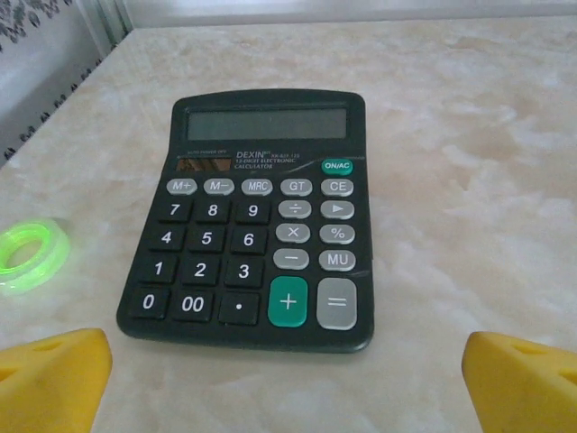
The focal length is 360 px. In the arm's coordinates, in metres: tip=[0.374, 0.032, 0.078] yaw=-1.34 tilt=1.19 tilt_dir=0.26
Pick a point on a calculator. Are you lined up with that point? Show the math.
Calculator: pixel (253, 259)
Spot straight below the gripper: (294, 413)
Offset right in the picture ≈ -0.018 m
Offset up in the picture ≈ 0.063 m
Picture right, in the arm's axes = (cos(yaw), sin(yaw)) = (cos(-1.34), sin(-1.34)) = (0.229, -0.973)
Picture up, in the arm's axes = (-sin(yaw), cos(yaw)) = (0.973, 0.229)
Move = offset right × picture right + offset up × picture up = -0.018 × (0.229, -0.973) + 0.063 × (0.973, 0.229) = (0.057, 0.032) m
Target = tip + move = (0.374, 0.032) + (0.057, 0.032) = (0.431, 0.064) m
Length of the move = √(0.057² + 0.032²) = 0.065 m
Lined up (within 0.02 m)? 0.065 ≥ 0.02, so no
